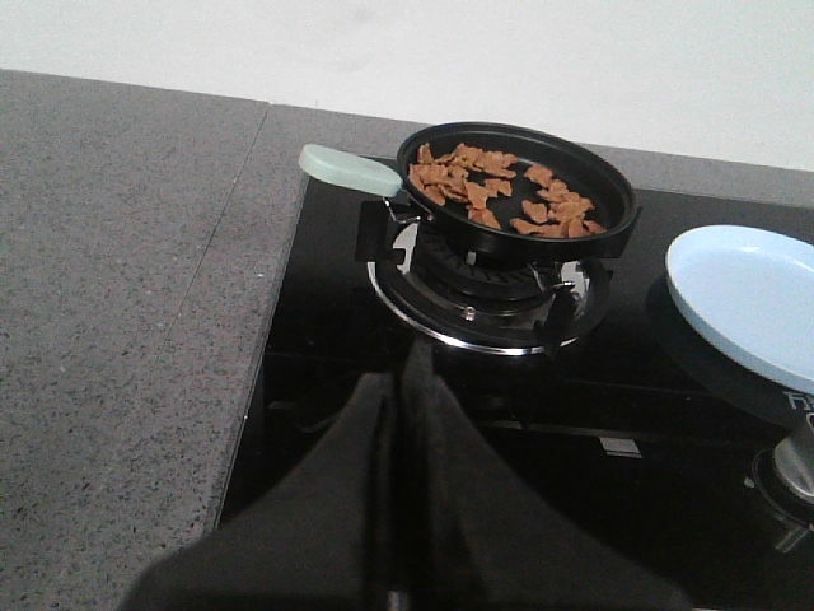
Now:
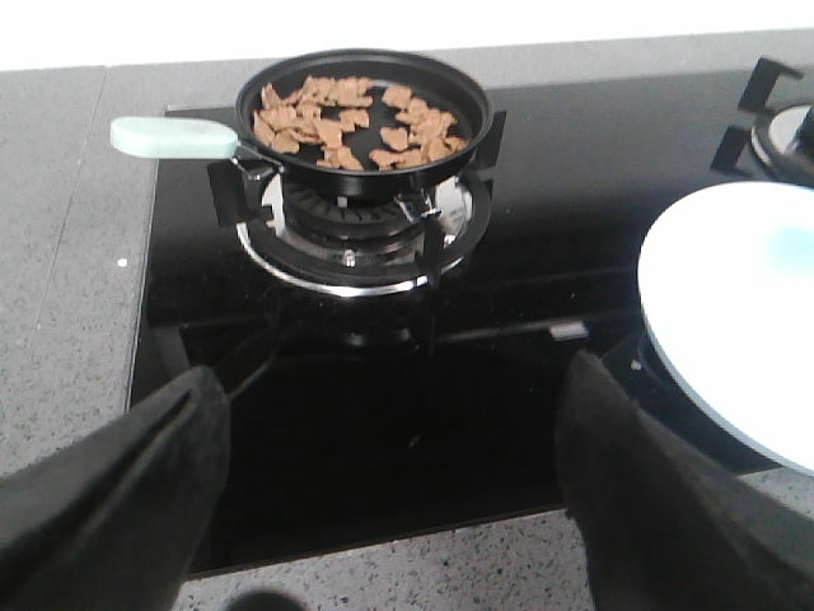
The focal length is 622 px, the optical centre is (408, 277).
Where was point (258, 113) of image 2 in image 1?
[413, 166]
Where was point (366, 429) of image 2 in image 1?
hidden
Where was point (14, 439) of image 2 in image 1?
[143, 411]
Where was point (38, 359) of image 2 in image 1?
[175, 344]
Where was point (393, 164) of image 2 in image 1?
[533, 233]
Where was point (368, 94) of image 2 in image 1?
[511, 168]
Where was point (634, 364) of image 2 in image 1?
[747, 481]
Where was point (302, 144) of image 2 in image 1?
[448, 200]
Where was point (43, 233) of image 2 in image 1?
[196, 235]
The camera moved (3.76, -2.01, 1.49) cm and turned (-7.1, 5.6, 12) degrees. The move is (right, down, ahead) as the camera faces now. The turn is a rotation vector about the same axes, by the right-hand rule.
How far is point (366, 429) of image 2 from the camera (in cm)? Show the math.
Same point in image 1: hidden, so can't triangulate
Depth by eye ~ 33.1 cm
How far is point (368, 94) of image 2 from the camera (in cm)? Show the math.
Same point in image 1: (511, 168)
Lens distortion: small
Corrected for the turn = (511, 168) rotated by (7.1, -5.6, -12) degrees = (418, 75)
Shift in x = 418 - 368 = 50 px
Pixels from centre = 418 - 408 = 10 px
Depth = (focal length * move right - pixels from centre * move ahead) / shift = (622 * 3.76 - 10 * 1.49) / 50 = (2338.72 - 14.9) / 50 = 2323.82 / 50 = 46.5 cm
